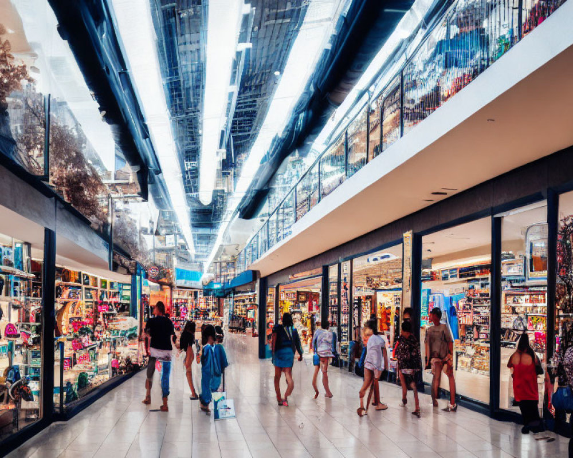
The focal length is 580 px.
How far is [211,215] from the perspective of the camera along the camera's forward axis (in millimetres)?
19000

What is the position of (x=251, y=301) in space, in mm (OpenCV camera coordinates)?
(-2186, 4571, 36781)

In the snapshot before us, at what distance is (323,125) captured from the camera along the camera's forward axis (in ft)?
34.6

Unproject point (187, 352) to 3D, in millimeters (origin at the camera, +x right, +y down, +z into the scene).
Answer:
(-1599, 1986, 9383)

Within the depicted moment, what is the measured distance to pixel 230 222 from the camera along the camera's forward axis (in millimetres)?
21188

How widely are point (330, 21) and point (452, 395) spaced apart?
5.48 m

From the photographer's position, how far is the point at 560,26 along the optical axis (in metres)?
3.78

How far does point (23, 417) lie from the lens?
6.29 meters

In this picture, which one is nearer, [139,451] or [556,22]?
[556,22]

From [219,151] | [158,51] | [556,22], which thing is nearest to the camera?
[556,22]

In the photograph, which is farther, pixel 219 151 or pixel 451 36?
pixel 219 151

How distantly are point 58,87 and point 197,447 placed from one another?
4.13 metres

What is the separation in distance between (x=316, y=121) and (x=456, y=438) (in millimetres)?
5722

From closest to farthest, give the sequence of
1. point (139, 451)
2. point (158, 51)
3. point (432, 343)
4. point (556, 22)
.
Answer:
point (556, 22) < point (139, 451) < point (158, 51) < point (432, 343)

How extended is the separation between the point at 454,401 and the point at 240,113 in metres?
5.52

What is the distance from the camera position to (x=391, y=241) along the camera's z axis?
1184 cm

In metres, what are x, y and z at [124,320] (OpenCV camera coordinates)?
(-3.31, 1.86, 11.89)

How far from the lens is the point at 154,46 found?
6988mm

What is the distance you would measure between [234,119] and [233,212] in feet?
29.8

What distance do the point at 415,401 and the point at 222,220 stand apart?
13210 millimetres

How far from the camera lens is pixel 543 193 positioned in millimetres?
6832

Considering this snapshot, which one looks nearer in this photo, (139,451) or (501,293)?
(139,451)

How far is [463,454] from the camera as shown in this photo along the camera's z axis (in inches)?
228
